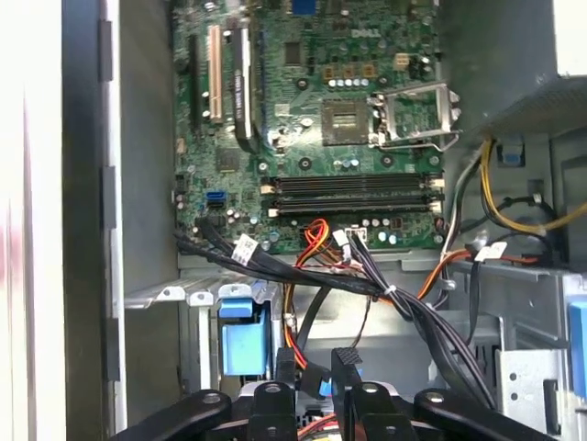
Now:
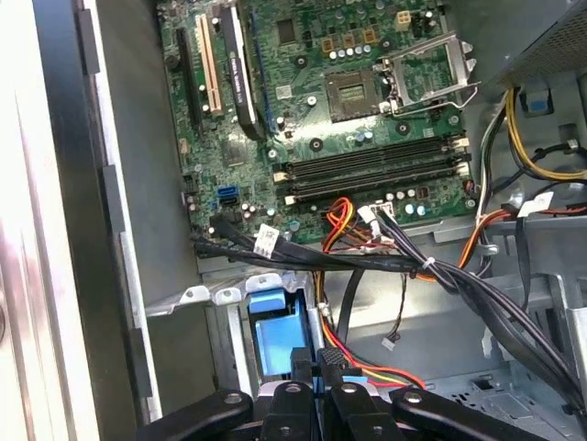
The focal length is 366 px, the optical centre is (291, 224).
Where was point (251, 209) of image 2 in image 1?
[236, 215]
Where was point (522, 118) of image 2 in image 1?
[495, 168]
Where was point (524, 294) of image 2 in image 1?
[469, 330]
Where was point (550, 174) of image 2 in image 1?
[512, 223]
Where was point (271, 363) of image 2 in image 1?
[231, 364]
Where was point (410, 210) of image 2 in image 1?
[382, 238]
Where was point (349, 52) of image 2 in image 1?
[348, 83]
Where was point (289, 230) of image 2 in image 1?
[268, 239]
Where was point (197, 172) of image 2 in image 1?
[189, 172]
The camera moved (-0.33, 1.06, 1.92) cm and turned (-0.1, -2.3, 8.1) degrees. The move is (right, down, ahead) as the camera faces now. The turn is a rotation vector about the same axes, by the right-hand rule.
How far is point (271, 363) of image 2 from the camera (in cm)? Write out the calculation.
Same point in image 1: (231, 364)
Lens distortion: small
Without the rotation = (231, 364) rotated by (0.1, 2.3, -8.1) degrees = (266, 369)
Shift in y = 369 − 363 = 6 px, too small to triangulate
Depth ≈ 17.2 cm
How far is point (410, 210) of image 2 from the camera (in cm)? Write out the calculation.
Same point in image 1: (382, 238)
Lens distortion: small
Without the rotation = (382, 238) rotated by (0.1, 2.3, -8.1) degrees = (399, 223)
Shift in y = 223 − 210 = 13 px
Pixels from centre = 223 − 224 = -1 px
Depth = (focal length × move down − pixels from centre × move ahead) / shift = (366 × 1.06 − (-1) × 1.92) / 13 = (387.96 − (-1.92)) / 13 = 389.88 / 13 = 30.0 cm
